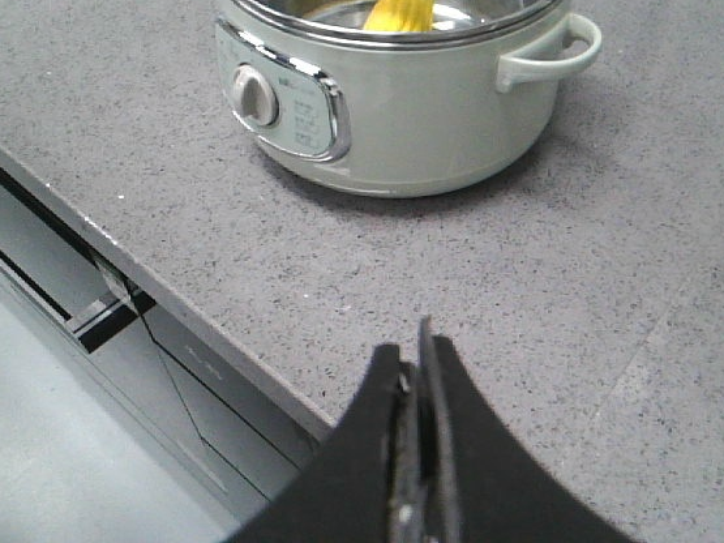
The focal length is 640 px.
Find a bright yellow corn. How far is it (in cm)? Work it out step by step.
Location: (401, 4)
Edges: (377, 1), (433, 1)
Size in the image = 433 - 377 = 56 px
Actual size ≈ 4.3 cm
Depth = focal length · actual size / size in the image = 640 · 4.3 / 56 = 49.1 cm
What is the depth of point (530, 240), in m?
0.436
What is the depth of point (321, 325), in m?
0.386
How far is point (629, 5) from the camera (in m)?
0.657
